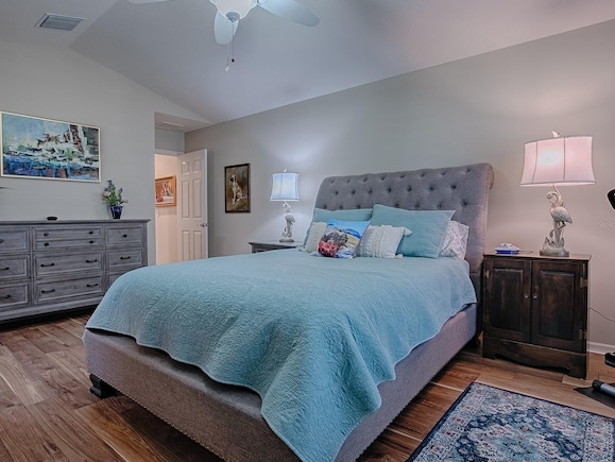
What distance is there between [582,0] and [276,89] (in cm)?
289

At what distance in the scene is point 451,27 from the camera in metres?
2.91

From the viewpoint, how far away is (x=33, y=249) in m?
3.48

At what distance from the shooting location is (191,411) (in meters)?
1.47

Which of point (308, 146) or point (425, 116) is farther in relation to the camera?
point (308, 146)

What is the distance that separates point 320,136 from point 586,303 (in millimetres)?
2992

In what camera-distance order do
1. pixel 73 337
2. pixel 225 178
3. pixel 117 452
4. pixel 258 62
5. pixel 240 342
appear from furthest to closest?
pixel 225 178, pixel 258 62, pixel 73 337, pixel 117 452, pixel 240 342

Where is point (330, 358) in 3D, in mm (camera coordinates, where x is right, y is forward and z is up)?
(76, 1221, -422)

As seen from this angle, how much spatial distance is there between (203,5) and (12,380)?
326 centimetres

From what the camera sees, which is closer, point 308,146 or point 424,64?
point 424,64

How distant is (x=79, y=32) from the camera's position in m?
3.72

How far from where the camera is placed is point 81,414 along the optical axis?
1907mm

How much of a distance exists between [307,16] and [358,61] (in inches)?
52.4

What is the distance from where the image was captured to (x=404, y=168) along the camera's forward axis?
367 cm

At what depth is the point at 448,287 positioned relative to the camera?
2.33 metres

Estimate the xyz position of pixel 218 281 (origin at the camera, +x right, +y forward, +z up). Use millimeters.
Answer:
(-421, 1711, -239)

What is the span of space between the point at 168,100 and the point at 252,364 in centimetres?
471

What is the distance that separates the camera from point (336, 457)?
47.1 inches

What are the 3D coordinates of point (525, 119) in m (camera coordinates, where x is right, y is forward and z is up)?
(1.77, 3.01, 0.91)

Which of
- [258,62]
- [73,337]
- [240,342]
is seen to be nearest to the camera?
[240,342]

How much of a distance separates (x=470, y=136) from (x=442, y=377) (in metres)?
2.08

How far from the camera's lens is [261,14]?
10.5 feet

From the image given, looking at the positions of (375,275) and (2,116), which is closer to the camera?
(375,275)
